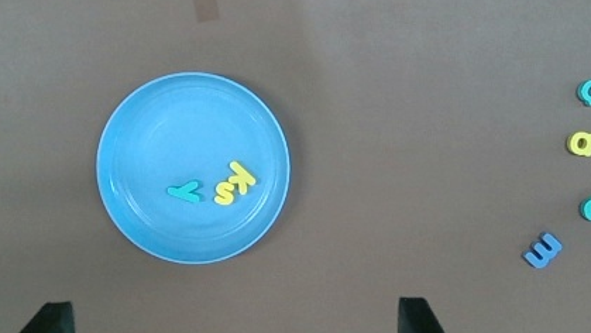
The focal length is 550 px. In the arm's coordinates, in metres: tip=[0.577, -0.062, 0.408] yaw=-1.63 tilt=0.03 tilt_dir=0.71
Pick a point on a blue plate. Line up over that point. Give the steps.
Blue plate: at (192, 154)
Where the gripper would land: (272, 137)
Offset right in the picture ≈ -0.085 m
Offset up in the picture ≈ -0.018 m
Picture right, in the arm's axes = (cos(yaw), sin(yaw)) = (cos(-1.63), sin(-1.63)) = (-0.059, -0.998)
Picture up, in the arm's axes = (-sin(yaw), cos(yaw)) = (0.998, -0.059)
Move = offset right · picture right + offset up · picture up = -0.085 · (-0.059, -0.998) + (-0.018) · (0.998, -0.059) = (-0.013, 0.086) m
New position = tip + move = (0.577, -0.062) + (-0.013, 0.086) = (0.564, 0.024) m
Length of the move = √((-0.013)² + 0.086²) = 0.087 m
Lined up to begin with (within 0.02 m)? 0.087 ≥ 0.02, so no
